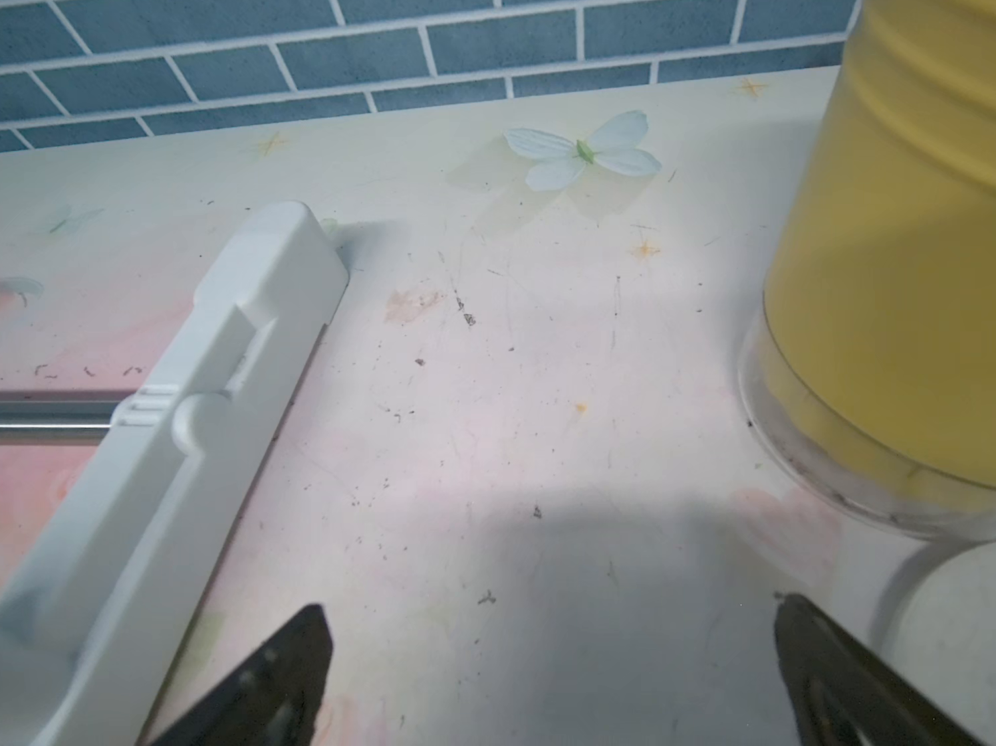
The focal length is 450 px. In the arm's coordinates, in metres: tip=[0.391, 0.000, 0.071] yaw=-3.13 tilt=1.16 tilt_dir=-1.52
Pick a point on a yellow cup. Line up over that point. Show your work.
Yellow cup: pixel (957, 359)
Spot straight below the gripper: (559, 662)
Error right in the image ≈ 0.091 m
Error up in the image ≈ 0.041 m
Image right, in the arm's axes = (cos(yaw), sin(yaw)) = (cos(-3.13), sin(-3.13)) = (-1.000, -0.012)
Image up, in the arm's axes = (-sin(yaw), cos(yaw)) = (0.012, -1.000)
Move = error right * image right + error up * image up = 0.091 * (-1.000, -0.012) + 0.041 * (0.012, -1.000) = (-0.091, -0.042) m
New position = tip + move = (0.391, 0.000) + (-0.091, -0.042) = (0.300, -0.042) m
Distance to move = sqrt((-0.091)^2 + (-0.042)^2) = 0.100 m
Lined up already (within 0.02 m)? 0.100 >= 0.02, so no
